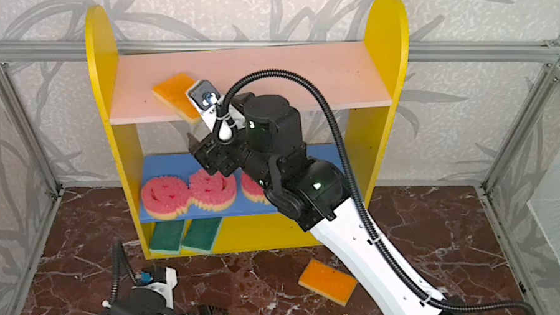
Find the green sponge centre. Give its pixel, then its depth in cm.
(200, 238), 109.5 cm
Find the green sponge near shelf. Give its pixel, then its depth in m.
(166, 235), 1.097 m
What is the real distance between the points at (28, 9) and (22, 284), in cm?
60.9
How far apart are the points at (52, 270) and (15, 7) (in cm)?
55.9
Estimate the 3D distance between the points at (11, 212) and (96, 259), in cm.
23.0
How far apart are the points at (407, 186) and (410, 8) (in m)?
0.469
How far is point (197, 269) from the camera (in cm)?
107.3
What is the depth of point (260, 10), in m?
0.922
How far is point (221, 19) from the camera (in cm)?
93.4
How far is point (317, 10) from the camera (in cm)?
92.9
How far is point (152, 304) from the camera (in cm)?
59.4
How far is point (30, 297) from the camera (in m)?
1.018
